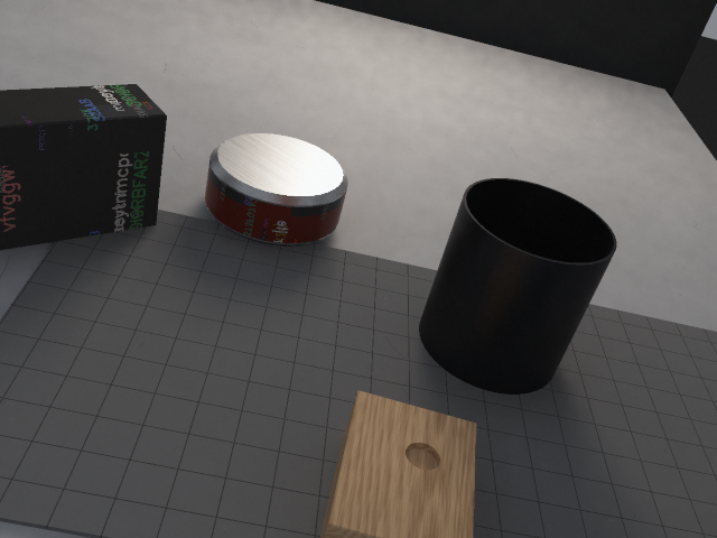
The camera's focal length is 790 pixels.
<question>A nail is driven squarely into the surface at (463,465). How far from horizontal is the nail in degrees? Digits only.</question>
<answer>90</answer>
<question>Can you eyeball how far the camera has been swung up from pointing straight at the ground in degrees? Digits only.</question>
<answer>57</answer>
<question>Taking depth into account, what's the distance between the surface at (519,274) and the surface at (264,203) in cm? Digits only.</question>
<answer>15.6</answer>
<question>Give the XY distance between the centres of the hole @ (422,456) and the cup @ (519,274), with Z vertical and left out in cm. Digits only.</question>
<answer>13.2</answer>
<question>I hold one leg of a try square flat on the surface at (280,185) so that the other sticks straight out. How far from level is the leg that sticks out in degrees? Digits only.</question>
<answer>90</answer>
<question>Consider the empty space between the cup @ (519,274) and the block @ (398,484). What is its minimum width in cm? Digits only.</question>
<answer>6.1</answer>
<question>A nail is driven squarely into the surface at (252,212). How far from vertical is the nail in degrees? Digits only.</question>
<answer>90</answer>
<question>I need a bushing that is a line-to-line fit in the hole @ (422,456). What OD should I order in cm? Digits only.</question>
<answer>1.4</answer>
